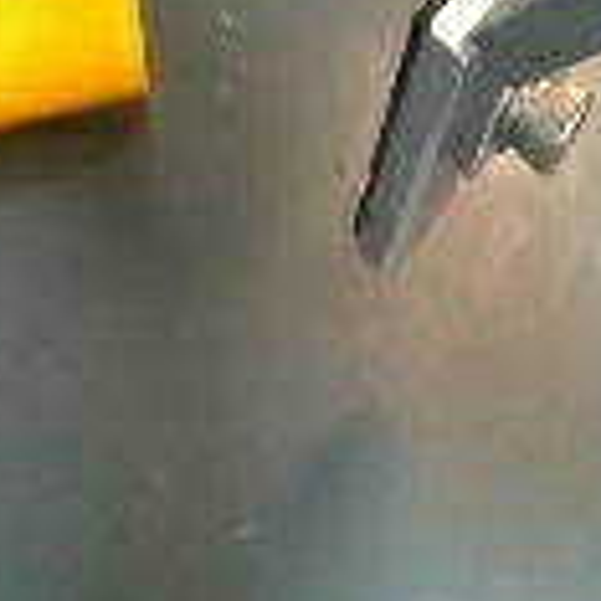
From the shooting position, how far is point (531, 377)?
164 mm

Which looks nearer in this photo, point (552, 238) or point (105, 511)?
point (105, 511)

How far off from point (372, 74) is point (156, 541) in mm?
94

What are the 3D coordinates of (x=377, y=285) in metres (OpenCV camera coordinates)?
(0.015, -0.003, 0.169)

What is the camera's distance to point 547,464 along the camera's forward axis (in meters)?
0.158

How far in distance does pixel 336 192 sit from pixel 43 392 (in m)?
0.069

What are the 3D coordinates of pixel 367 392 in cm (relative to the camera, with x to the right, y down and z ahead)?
(1.2, 1.3, 16.0)

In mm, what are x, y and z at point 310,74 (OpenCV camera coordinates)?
(2, -40, 189)

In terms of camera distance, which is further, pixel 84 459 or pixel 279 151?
pixel 279 151

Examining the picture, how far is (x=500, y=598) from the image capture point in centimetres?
14.8

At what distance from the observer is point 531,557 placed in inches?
5.96

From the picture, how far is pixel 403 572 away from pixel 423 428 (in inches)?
0.82

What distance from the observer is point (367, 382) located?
0.528 feet

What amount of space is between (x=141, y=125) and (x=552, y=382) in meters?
0.093

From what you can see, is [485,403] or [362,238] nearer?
[362,238]

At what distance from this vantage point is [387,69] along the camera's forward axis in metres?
0.191

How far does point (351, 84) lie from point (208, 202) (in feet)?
0.135

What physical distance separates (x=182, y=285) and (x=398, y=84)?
0.208 feet

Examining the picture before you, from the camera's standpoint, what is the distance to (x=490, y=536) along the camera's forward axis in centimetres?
15.2

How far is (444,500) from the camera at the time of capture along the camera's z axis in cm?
15.4

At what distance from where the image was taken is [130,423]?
0.153 meters
